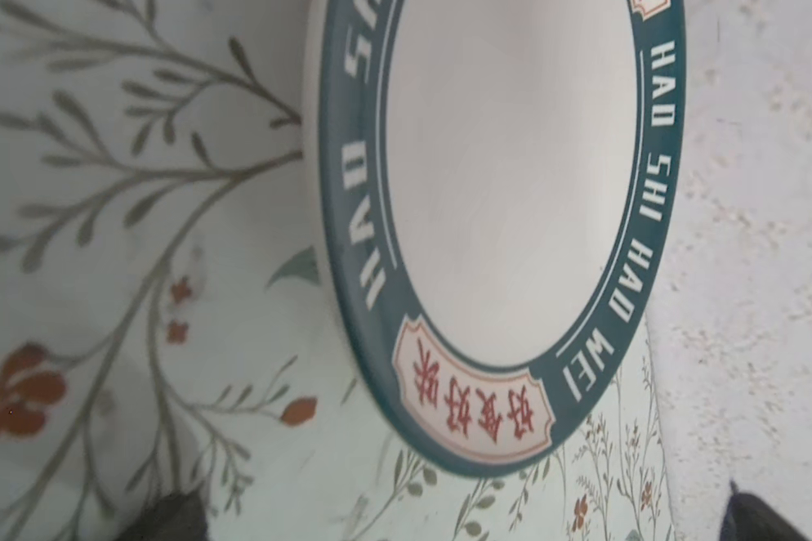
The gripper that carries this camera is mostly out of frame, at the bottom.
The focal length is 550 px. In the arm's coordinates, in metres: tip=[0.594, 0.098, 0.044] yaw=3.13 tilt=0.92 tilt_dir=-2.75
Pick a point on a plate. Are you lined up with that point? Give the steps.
Plate: pixel (498, 301)
Where the gripper would land, going straight down: (311, 442)
Offset right in the picture ≈ 0.064 m
Offset up in the picture ≈ 0.016 m
Picture right, in the arm's axes = (cos(yaw), sin(yaw)) = (cos(3.13), sin(3.13)) = (-1.000, 0.012)
Picture up, in the arm's axes = (-sin(yaw), cos(yaw)) = (-0.012, -1.000)
Move = offset right · picture right + offset up · picture up = 0.064 · (-1.000, 0.012) + 0.016 · (-0.012, -1.000) = (-0.064, -0.015) m
Goal = tip + move = (0.594, 0.098) + (-0.064, -0.015) = (0.530, 0.083) m
Length of the move = √((-0.064)² + (-0.015)²) = 0.066 m
Lined up (within 0.02 m)? 0.066 ≥ 0.02, so no
